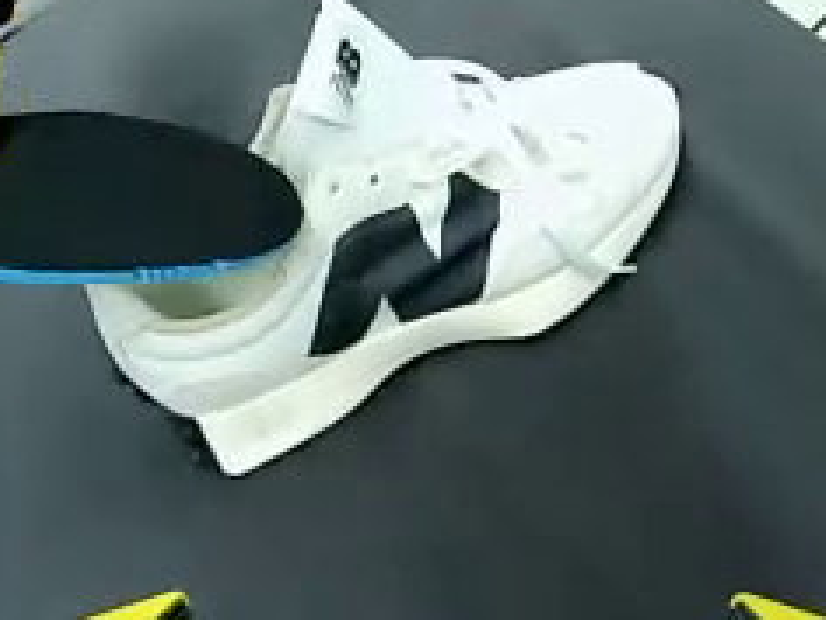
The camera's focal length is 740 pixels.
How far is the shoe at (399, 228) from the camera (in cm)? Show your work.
Actual size ≈ 21.7 cm
Edges: (219, 461), (513, 82)
Apparent size = √((513 - 219)² + (461 - 82)²) = 480 px
Depth = focal length × actual size / apparent size = 740 × 21.7 / 480 = 33.5 cm
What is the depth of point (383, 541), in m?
0.296
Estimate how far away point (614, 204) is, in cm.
32.0
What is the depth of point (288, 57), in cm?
54.6
